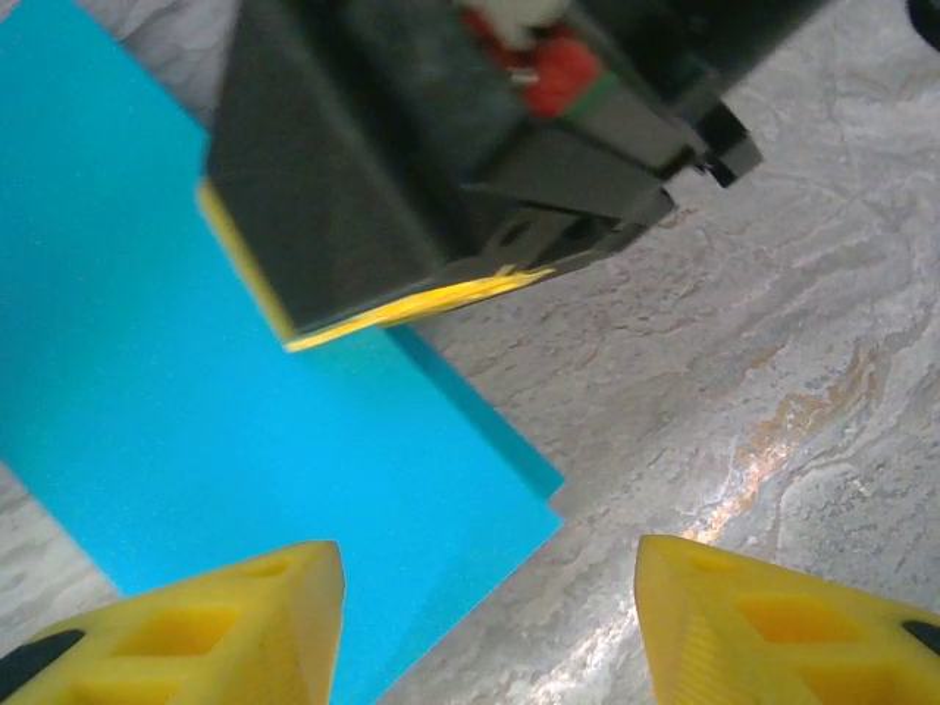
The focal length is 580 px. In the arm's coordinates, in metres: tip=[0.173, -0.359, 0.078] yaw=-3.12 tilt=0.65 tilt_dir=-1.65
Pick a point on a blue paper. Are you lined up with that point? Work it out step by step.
Blue paper: pixel (191, 448)
Going straight down, the gripper lands at: (477, 550)
Gap right in the picture ≈ -0.066 m
Gap up in the picture ≈ 0.021 m
Picture right, in the arm's axes = (cos(yaw), sin(yaw)) = (cos(-3.12), sin(-3.12)) = (-1.000, -0.022)
Picture up, in the arm's axes = (-sin(yaw), cos(yaw)) = (0.022, -1.000)
Move = gap right × picture right + gap up × picture up = -0.066 × (-1.000, -0.022) + 0.021 × (0.022, -1.000) = (0.066, -0.020) m
Target = tip + move = (0.173, -0.359) + (0.066, -0.020) = (0.239, -0.379) m
Length of the move = √(0.066² + (-0.020)²) = 0.069 m
Lined up (within 0.02 m)? 0.069 ≥ 0.02, so no
